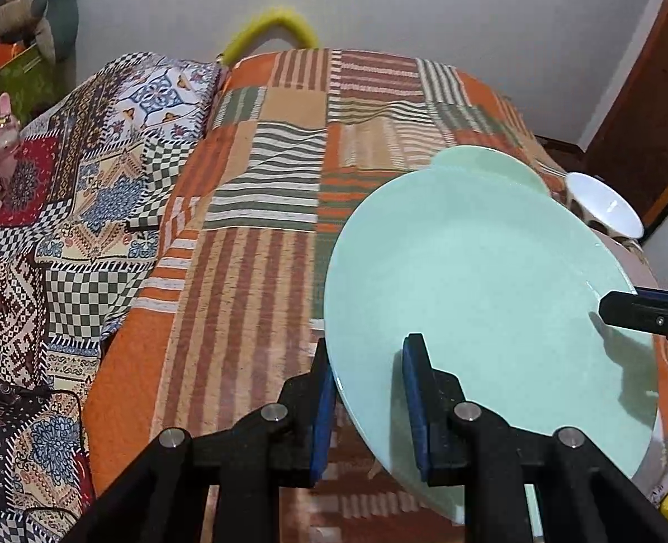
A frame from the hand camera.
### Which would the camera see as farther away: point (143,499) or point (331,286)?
Point (331,286)

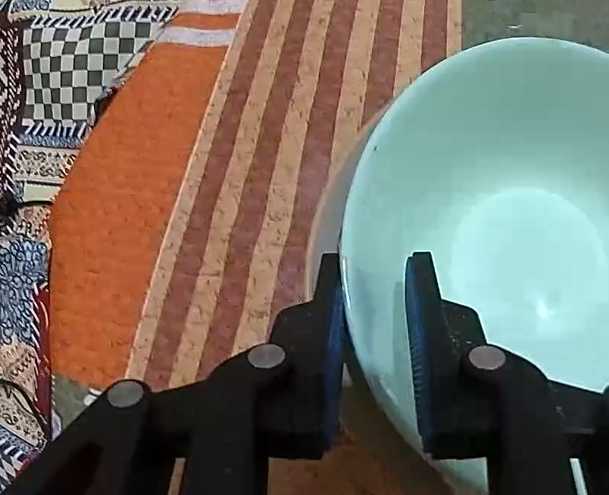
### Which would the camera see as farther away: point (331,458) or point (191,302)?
Point (191,302)

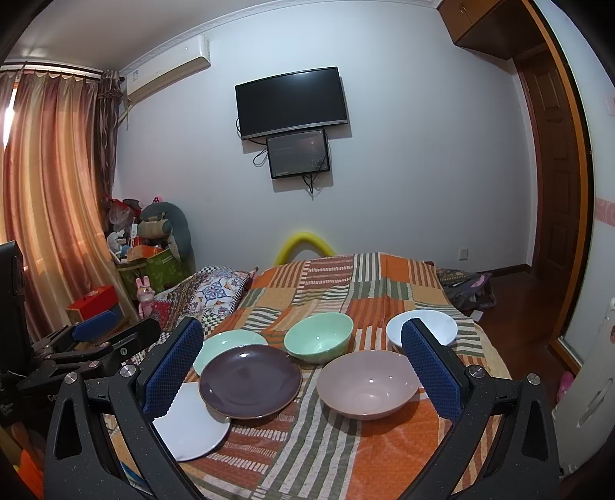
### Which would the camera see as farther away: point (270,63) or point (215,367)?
Point (270,63)

